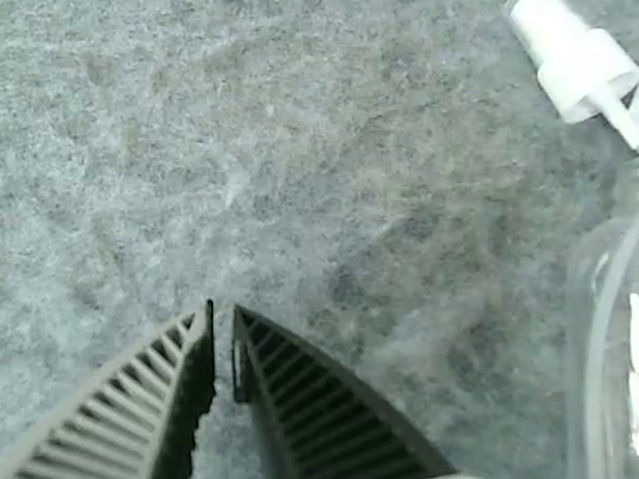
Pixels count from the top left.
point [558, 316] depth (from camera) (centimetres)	15.1
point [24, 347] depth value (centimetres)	14.8
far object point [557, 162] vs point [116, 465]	point [557, 162]
